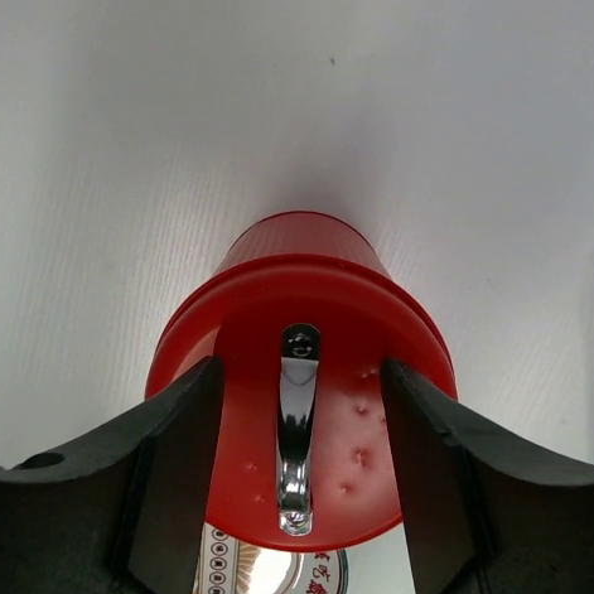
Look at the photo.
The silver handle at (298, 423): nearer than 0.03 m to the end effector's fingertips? Yes.
